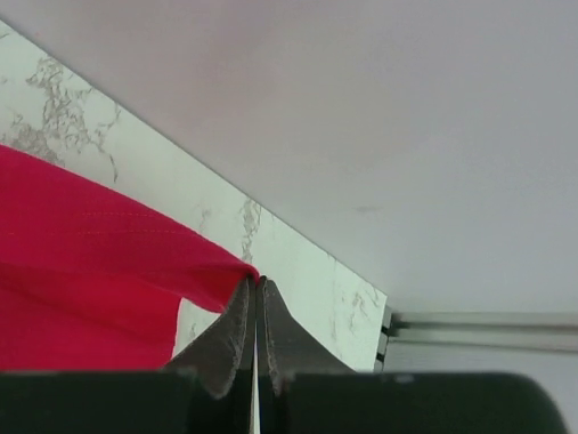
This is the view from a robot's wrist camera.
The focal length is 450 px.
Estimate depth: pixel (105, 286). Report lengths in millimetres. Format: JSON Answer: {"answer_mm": 252}
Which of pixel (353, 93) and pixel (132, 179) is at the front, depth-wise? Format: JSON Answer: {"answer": "pixel (353, 93)"}
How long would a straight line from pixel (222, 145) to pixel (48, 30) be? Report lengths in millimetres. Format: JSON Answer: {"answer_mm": 122}
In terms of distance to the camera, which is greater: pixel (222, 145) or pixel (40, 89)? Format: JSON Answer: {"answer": "pixel (222, 145)"}
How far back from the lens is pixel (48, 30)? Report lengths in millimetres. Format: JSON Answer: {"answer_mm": 245}
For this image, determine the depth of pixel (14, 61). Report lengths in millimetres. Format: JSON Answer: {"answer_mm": 246}
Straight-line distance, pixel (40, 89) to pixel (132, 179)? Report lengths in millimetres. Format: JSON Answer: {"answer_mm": 75}
